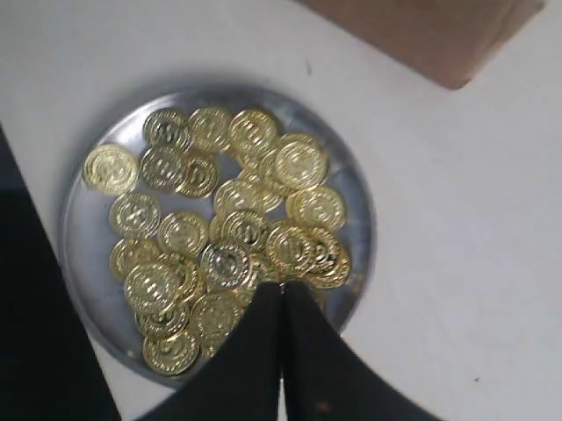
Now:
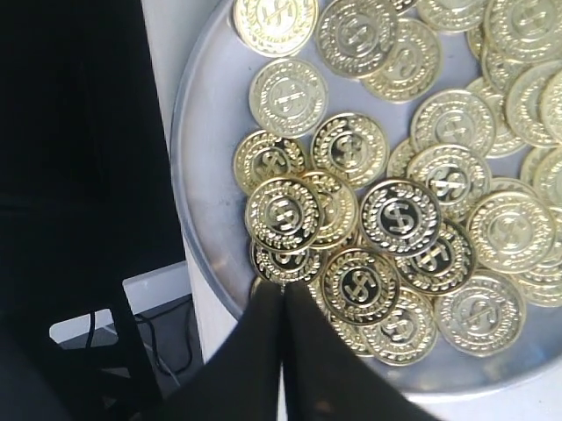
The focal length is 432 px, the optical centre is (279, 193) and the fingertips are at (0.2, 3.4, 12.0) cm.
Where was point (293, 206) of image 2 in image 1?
[155, 280]
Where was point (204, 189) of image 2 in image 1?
[92, 289]
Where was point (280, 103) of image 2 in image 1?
[130, 219]
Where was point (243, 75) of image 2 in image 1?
[102, 211]
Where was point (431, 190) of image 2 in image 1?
[238, 240]
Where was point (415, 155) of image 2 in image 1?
[222, 223]
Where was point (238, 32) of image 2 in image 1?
[91, 187]
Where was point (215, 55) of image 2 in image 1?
[79, 203]
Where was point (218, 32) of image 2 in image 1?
[77, 190]
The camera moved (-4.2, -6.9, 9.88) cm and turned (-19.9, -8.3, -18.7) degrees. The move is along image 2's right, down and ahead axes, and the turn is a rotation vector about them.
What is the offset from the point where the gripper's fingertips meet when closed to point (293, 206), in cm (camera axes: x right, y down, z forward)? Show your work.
Match in image 1: (155, 280)
Lens distortion: small
Without the rotation = (155, 280) rotated by (19.9, 8.3, 18.7) degrees = (223, 97)
Parallax in y = 97 - 206 = -109 px
Pixels from centre = 97 - 193 = -96 px
Depth = (focal length · move down - pixels from centre · move ahead) / parallax = (432 · (-6.9) - (-96) · 9.88) / (-109) = (-2980.8 - (-948.48)) / (-109) = -2032.32 / (-109) = 18.6 cm
Right of the camera = (x - centre x) · depth / focal length = (293 - 279) · 18.6 / 432 = 0.6 cm
Down from the camera = (y - centre y) · depth / focal length = (206 - 193) · 18.6 / 432 = 0.6 cm
From the fingertips = (right, down, depth) - fingertips = (0.6, 0.6, 18.6) - (0.2, 3.4, 12.0) = (0.4, -2.8, 6.6) cm
Would the fingertips close on that exact spot? no
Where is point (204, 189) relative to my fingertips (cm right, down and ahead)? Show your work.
Match in image 1: (92, 289)
Lens distortion: small
Without the rotation = (92, 289) rotated by (19.9, 8.3, 18.7) degrees = (165, 86)
Parallax in y = 86 - 189 = -103 px
Pixels from centre = 86 - 193 = -107 px
Depth = (focal length · move down - pixels from centre · move ahead) / parallax = (432 · (-6.9) - (-107) · 9.88) / (-103) = (-2980.8 - (-1057.16)) / (-103) = -1923.64 / (-103) = 18.7 cm
Right of the camera = (x - centre x) · depth / focal length = (204 - 279) · 18.7 / 432 = -3.2 cm
Down from the camera = (y - centre y) · depth / focal length = (189 - 193) · 18.7 / 432 = -0.2 cm
From the fingertips = (right, down, depth) - fingertips = (-3.2, -0.2, 18.7) - (0.2, 3.4, 12.0) = (-3.4, -3.6, 6.7) cm
Would the fingertips close on that exact spot? no
